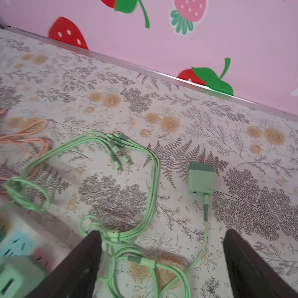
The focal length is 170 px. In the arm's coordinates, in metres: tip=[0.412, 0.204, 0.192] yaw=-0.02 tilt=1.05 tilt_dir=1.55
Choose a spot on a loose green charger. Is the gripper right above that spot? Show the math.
Loose green charger: at (200, 180)
Going straight down, the gripper lands at: (160, 254)
Offset right in the image ≈ 0.063 m
Offset up in the image ≈ 0.094 m
Image right, in the arm's axes = (cos(yaw), sin(yaw)) = (cos(-0.02), sin(-0.02)) = (1.000, -0.020)
Image up, in the arm's axes = (-sin(yaw), cos(yaw)) = (0.020, 1.000)
Move = offset right × image right + offset up × image up = 0.063 × (1.000, -0.020) + 0.094 × (0.020, 1.000) = (0.065, 0.093) m
Target = tip + move = (0.412, 0.204) + (0.065, 0.093) = (0.477, 0.297) m
Distance to move = √(0.065² + 0.093²) = 0.113 m
Lined up (within 0.02 m)? 0.113 ≥ 0.02, so no
